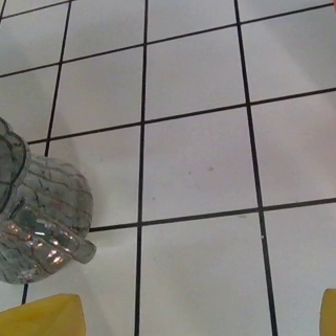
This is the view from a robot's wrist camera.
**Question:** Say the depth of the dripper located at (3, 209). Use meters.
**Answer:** In this image, the depth of the dripper located at (3, 209) is roughly 0.269 m.

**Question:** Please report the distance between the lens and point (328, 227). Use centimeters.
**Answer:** In camera coordinates, point (328, 227) has a depth of 29.6 cm.

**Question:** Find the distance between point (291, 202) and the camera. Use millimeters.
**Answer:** Along the camera's viewing axis, point (291, 202) is 313 mm out.

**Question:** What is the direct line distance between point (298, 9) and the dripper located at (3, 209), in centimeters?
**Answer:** The actual distance between point (298, 9) and the dripper located at (3, 209) is close to 32.1 cm.

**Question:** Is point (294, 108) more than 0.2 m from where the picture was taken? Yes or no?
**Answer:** yes

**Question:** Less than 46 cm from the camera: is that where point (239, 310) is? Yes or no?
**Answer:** yes

